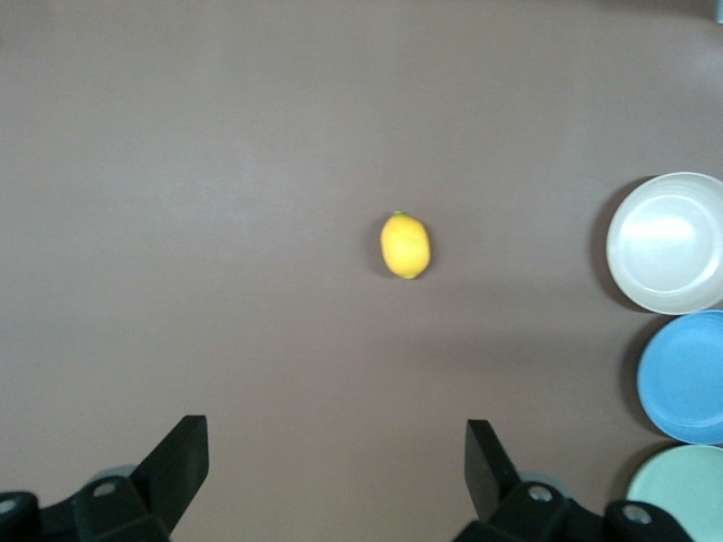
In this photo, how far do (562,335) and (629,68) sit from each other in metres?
0.387

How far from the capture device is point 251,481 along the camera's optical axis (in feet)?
2.182

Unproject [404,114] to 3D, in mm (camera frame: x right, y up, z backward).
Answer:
(56, 226, -613)

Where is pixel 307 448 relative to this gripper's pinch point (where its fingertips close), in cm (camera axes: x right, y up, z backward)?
(-7.6, -19.9, -49.5)

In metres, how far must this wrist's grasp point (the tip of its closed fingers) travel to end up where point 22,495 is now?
0.094

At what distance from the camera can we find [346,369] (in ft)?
2.124

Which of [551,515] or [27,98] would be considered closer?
[551,515]

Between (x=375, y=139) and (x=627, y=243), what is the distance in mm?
384

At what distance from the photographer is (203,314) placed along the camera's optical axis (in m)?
0.643

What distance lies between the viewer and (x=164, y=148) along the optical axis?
0.622 meters

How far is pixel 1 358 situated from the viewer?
653mm

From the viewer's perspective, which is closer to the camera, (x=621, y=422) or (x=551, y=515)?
(x=551, y=515)

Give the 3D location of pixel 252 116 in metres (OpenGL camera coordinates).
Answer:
(-0.159, 0.225, -0.616)

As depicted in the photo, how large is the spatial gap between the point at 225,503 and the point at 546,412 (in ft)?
1.663

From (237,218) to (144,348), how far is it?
24.1cm

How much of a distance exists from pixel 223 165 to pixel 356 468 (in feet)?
1.603

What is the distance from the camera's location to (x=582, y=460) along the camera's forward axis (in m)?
0.655

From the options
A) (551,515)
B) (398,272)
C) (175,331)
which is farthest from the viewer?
(175,331)

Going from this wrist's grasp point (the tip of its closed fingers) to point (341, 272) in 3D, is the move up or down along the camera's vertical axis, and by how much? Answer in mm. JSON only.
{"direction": "up", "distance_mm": 67}

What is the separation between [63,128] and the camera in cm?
62.1

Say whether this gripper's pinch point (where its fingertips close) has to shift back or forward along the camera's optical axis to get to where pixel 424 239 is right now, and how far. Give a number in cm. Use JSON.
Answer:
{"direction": "forward", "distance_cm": 41.4}

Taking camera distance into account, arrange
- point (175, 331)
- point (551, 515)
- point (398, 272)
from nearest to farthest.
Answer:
1. point (551, 515)
2. point (398, 272)
3. point (175, 331)

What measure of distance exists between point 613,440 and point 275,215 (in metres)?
0.605

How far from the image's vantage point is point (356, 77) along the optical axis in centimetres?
61.0

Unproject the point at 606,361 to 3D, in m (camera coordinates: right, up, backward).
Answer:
(0.355, -0.127, -0.641)

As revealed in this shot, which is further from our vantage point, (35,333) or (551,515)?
(35,333)

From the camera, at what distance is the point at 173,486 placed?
0.124 meters
